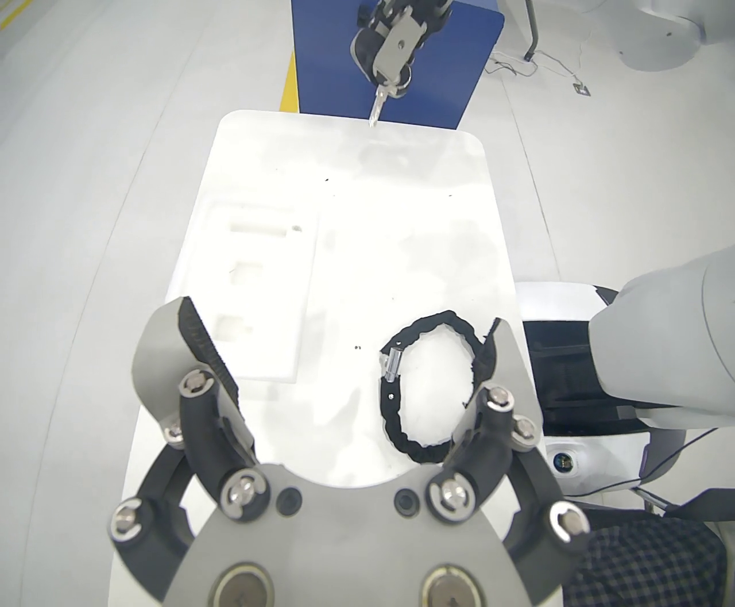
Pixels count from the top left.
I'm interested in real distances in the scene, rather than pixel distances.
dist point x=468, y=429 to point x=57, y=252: 164.2 cm
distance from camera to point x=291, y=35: 171.7 cm
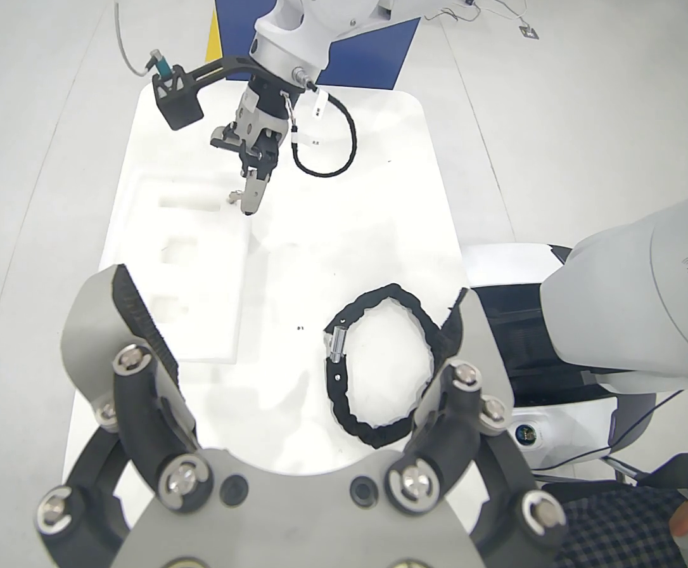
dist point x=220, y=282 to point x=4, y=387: 102.2 cm
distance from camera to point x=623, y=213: 163.6 cm
